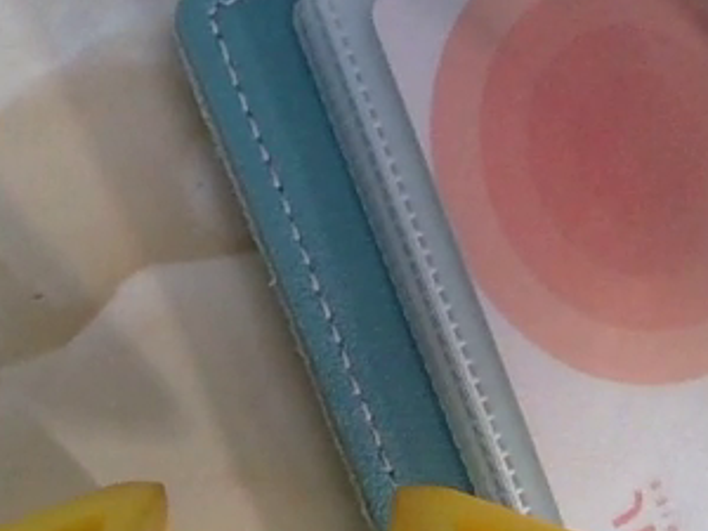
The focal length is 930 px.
How far apart are pixel x=369, y=149 and the red-and-white credit card at pixel x=619, y=211 in real space, point to point? Answer in meters. No need to be exact. Answer in JSON.
=> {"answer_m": 0.03}
What's the range from the camera to the red-and-white credit card at pixel x=619, y=211? Answer in meters. No need to be exact. Answer in JSON.
=> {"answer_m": 0.11}
Looking at this photo, what's the depth of pixel x=291, y=477? Answer in meters. No need to be exact. Answer in JSON.
=> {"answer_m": 0.10}
depth from camera for pixel x=187, y=102
Answer in meters. No need to be exact. Answer in JSON.
=> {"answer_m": 0.10}
what depth is pixel x=369, y=149 at
Answer in meters. No need to be exact. Answer in JSON.
=> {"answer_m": 0.10}
Tell me the distance from the viewpoint to pixel x=574, y=421. Answer in meters. No need to be exact. Answer in JSON.
=> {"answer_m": 0.11}
